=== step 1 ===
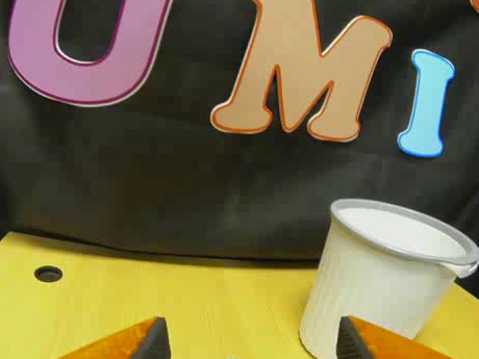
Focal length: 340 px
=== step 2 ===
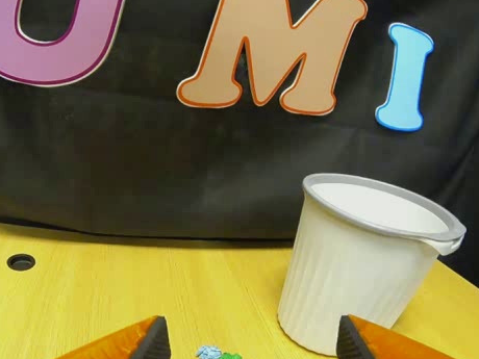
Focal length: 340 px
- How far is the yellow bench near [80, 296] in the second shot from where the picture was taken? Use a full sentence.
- As far as I can tell, the yellow bench near [80, 296] in the second shot is 43.6cm from the camera.
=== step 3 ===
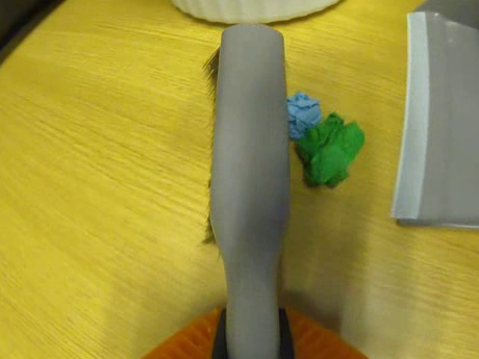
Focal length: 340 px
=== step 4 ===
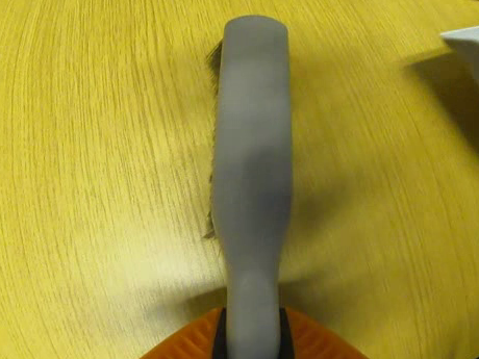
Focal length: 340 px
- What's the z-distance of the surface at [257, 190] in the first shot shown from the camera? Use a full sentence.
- In camera coordinates, the surface at [257, 190] in the first shot shown has a depth of 59.9cm.
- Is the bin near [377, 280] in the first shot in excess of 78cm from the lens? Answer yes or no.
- No.
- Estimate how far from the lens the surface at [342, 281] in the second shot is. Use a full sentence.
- Relative to the camera, the surface at [342, 281] in the second shot sits at a depth of 34.2cm.
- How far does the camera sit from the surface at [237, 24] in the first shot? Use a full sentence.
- The image puts the surface at [237, 24] in the first shot at a depth of 44.6cm.
